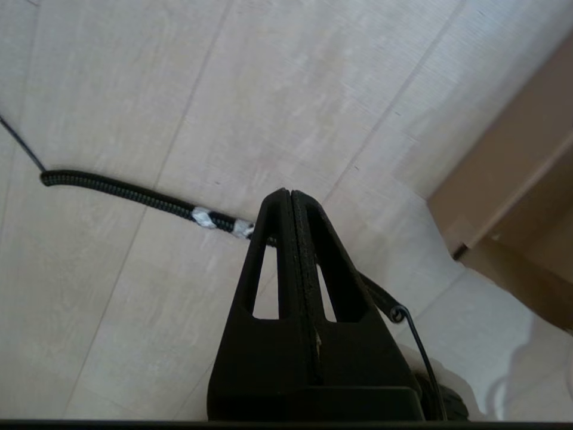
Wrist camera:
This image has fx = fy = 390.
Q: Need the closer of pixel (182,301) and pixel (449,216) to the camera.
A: pixel (449,216)
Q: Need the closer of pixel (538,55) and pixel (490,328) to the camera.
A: pixel (538,55)
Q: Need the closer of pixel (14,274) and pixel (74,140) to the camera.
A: pixel (74,140)
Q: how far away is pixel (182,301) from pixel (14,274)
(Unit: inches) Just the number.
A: 11.8
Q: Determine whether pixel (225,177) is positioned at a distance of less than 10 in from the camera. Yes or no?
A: no
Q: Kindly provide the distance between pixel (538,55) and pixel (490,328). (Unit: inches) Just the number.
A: 13.7
